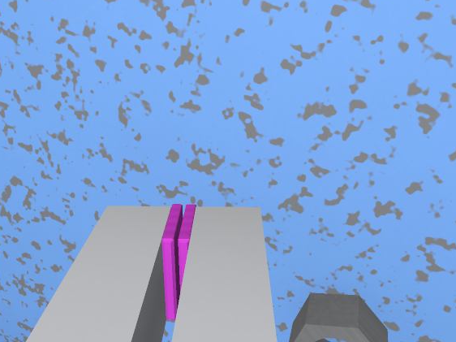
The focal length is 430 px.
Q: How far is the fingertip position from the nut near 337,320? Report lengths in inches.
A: ~1.5 in.
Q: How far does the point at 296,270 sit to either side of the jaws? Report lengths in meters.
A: Right 0.025 m.
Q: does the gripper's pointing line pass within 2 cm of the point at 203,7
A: No.
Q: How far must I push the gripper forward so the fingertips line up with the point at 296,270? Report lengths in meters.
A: ~0.007 m.
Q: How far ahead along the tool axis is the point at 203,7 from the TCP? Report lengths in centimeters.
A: ~0.8 cm.
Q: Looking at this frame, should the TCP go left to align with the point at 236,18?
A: No.
